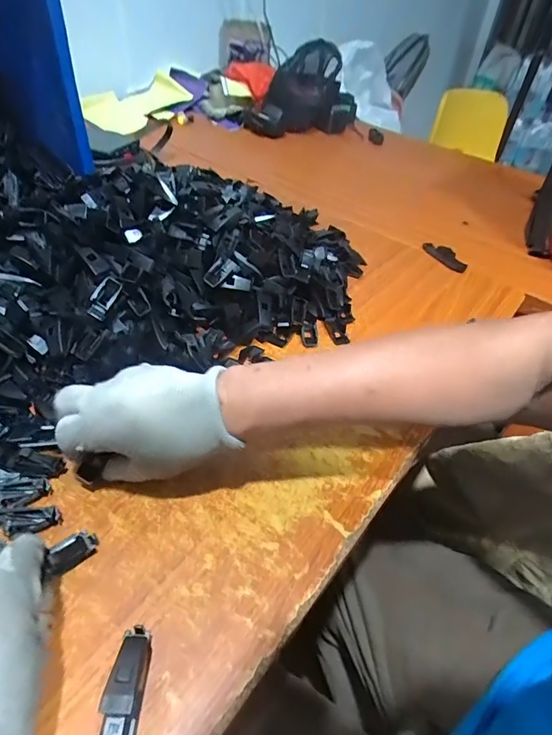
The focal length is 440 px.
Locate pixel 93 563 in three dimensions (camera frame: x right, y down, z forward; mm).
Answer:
(-130, 140, 315)

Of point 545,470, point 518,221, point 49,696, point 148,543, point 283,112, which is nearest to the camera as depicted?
point 49,696

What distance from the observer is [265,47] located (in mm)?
1118

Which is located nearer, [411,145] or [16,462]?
[16,462]

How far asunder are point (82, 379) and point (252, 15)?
1094 millimetres

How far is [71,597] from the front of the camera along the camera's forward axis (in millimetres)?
298

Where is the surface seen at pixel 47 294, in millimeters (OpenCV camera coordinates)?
(-218, -69, 419)

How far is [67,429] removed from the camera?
1.006 ft

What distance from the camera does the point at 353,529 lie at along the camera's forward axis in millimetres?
347

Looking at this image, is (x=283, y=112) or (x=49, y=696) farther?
(x=283, y=112)

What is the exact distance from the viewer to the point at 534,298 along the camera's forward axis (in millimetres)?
609

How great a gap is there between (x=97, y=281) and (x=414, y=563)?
436 millimetres

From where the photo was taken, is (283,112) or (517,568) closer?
(517,568)

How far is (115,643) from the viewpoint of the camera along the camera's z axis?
282mm

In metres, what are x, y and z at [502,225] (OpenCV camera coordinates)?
(0.415, -0.261, 0.808)

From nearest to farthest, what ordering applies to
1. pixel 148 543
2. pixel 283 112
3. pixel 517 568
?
pixel 148 543
pixel 517 568
pixel 283 112

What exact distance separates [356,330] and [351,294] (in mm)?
71

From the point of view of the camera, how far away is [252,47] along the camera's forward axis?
1083 millimetres

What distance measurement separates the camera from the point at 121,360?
0.42 metres

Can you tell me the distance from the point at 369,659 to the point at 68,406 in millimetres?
378

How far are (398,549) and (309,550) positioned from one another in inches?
7.78

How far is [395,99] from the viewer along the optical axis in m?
1.45

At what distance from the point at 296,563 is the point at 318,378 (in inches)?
5.50
